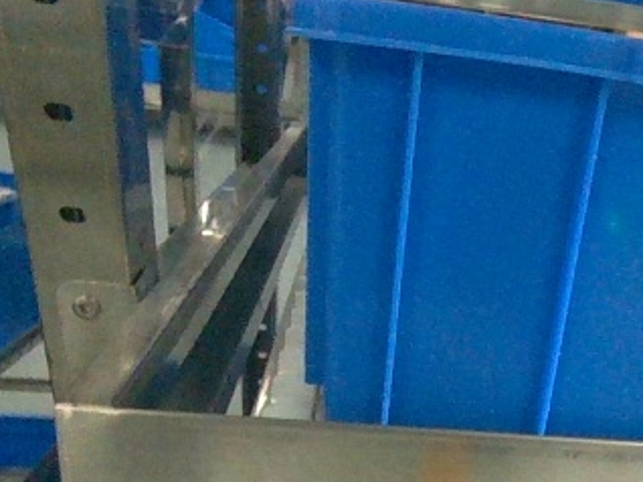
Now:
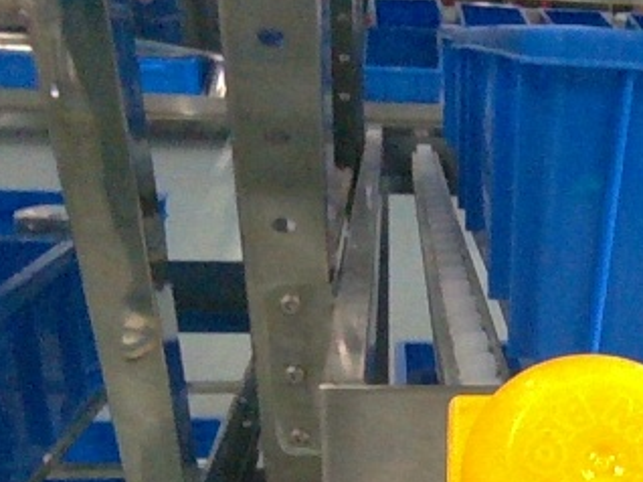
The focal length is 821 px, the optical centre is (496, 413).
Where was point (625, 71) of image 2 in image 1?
[411, 53]
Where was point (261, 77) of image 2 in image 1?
[34, 39]
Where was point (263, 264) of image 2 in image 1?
[53, 258]
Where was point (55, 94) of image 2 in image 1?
out of view
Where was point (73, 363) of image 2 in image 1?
out of view
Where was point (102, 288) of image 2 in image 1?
out of view
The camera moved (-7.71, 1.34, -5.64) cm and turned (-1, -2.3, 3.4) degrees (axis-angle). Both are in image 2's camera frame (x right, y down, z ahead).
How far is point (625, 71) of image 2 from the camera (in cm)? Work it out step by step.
Match in image 1: (411, 53)
Lens distortion: small
Corrected for the turn = (411, 53) rotated by (1, 2.3, -3.4) degrees = (422, 42)
Parallax in x = 422 - 625 = -203 px
Pixels from centre = 422 - 496 = -74 px
Depth = (focal length * move right - pixels from centre * move ahead) / parallax = (821 * (-7.71) - (-74) * (-5.64)) / (-203) = (-6329.91 - 417.36) / (-203) = -6747.27 / (-203) = 33.2 cm
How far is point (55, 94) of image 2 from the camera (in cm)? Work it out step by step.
Match in image 1: out of view, so can't triangulate
Depth by eye: about 38.7 cm
